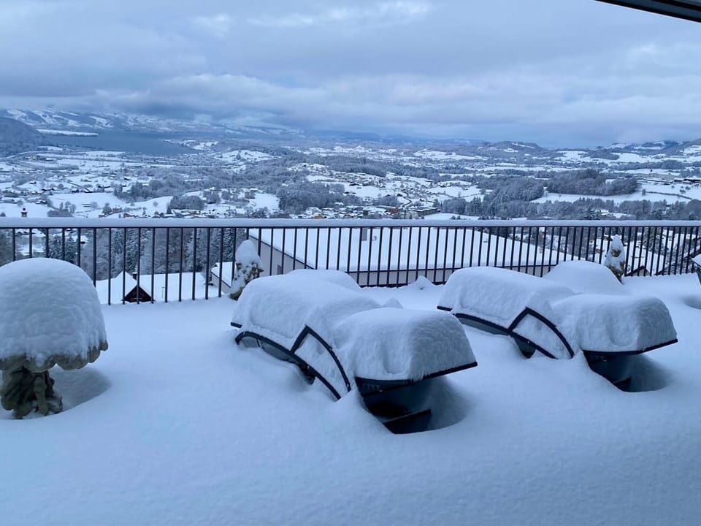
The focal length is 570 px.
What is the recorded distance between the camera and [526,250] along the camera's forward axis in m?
8.76

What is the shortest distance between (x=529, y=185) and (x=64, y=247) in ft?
22.6

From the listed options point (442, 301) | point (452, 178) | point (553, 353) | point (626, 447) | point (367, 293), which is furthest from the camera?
point (452, 178)

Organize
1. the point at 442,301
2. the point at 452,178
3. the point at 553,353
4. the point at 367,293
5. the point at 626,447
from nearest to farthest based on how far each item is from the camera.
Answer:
the point at 626,447, the point at 553,353, the point at 442,301, the point at 367,293, the point at 452,178

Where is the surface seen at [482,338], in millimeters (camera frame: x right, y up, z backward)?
(1127, -646, -4867)

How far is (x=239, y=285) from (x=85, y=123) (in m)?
5.02

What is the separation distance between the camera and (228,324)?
5348 millimetres

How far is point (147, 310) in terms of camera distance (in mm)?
5727

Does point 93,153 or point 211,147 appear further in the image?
point 211,147

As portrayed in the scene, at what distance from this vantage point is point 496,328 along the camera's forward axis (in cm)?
469

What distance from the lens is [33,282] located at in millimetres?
3277

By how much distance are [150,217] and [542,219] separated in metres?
5.27

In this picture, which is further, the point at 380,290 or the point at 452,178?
the point at 452,178

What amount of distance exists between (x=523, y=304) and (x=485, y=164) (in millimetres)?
6543

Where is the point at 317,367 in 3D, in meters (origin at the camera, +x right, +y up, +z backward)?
(-0.21, -0.67, -3.62)

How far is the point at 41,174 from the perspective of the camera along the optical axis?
269 inches

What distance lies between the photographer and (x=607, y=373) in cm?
454

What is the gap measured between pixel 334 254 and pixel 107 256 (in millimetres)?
3466

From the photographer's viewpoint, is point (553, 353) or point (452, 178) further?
point (452, 178)

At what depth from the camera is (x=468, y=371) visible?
4195 millimetres

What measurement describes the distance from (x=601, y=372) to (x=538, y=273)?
494 cm

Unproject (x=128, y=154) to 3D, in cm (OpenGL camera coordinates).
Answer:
(-340, 166, -870)

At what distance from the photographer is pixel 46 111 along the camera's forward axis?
919cm
